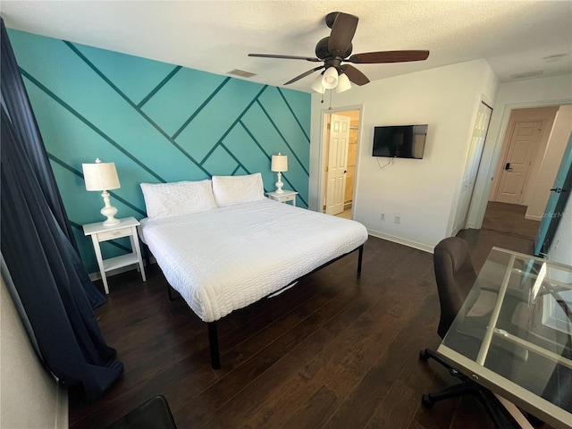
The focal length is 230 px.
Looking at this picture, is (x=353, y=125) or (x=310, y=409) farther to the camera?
(x=353, y=125)

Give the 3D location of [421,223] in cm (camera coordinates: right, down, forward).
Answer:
(202, 14, 337)

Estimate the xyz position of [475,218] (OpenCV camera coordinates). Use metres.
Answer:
(3.50, 0.07, 4.19)

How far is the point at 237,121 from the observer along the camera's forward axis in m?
3.49

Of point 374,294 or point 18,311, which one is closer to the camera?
point 18,311

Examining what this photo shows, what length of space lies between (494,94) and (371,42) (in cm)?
266

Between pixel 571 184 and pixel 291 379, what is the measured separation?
3.81 metres

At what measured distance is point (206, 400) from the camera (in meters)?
1.37

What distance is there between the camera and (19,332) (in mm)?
1098

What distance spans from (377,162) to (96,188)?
369 cm

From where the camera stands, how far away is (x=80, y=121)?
7.74 ft

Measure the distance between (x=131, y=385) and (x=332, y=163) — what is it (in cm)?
434

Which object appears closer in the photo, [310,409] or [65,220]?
[310,409]

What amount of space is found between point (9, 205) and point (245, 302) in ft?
4.17

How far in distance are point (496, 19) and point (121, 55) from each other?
11.5ft

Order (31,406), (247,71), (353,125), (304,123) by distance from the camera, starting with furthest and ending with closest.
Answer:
(353,125) > (304,123) > (247,71) > (31,406)

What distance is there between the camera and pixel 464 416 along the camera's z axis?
1.29m

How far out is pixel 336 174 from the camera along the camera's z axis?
4867mm

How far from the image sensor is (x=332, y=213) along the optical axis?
16.6 feet

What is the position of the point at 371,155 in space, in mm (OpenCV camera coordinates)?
(1404, -978, 3721)

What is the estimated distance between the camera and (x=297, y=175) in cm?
464

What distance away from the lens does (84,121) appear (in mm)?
2377

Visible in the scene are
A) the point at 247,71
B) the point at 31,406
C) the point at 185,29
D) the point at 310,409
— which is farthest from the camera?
the point at 247,71
